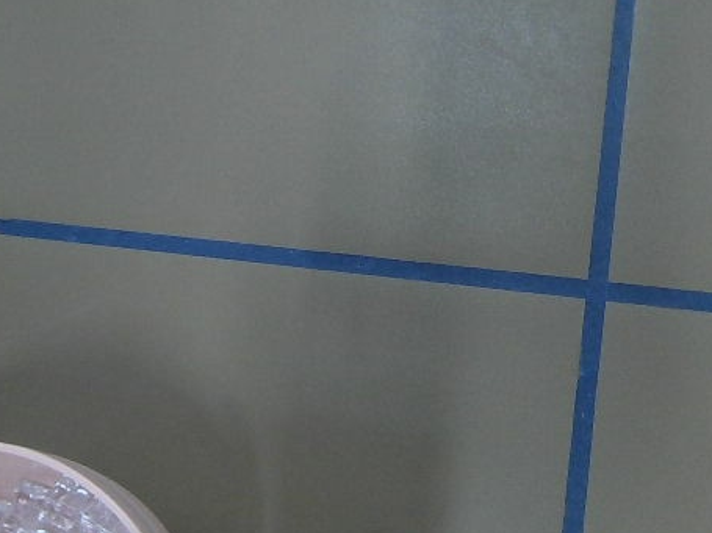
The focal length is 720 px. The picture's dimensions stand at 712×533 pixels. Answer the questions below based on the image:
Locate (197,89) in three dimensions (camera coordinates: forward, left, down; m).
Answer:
(0.426, 0.092, -0.102)

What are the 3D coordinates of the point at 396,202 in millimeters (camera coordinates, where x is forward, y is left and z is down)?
(398, -22, -35)

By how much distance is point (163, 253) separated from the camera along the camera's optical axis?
1.343 ft

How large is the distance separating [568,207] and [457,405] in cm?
12.0

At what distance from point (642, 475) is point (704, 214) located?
13.8 cm

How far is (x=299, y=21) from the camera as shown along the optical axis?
425mm

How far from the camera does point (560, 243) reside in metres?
0.382

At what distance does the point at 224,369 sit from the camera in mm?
392

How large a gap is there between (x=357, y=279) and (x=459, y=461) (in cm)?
11.0

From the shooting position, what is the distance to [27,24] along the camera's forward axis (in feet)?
1.471

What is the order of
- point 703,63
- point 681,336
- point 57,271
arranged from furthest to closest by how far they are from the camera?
point 57,271, point 703,63, point 681,336

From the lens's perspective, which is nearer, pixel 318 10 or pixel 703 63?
pixel 703 63

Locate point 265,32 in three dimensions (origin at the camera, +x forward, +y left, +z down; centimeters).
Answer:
(42.7, 5.3, -13.6)

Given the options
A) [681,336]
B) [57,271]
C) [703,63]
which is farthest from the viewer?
[57,271]

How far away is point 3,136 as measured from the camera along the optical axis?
17.17 inches

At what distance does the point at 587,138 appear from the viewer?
1.282 ft

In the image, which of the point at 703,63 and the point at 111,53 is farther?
the point at 111,53

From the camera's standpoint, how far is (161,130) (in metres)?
0.424

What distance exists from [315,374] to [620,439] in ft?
0.523

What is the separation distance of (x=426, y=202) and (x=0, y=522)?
275 mm

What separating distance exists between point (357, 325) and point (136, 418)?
0.432 ft

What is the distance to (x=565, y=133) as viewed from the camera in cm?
39.3

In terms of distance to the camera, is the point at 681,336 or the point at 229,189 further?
the point at 229,189
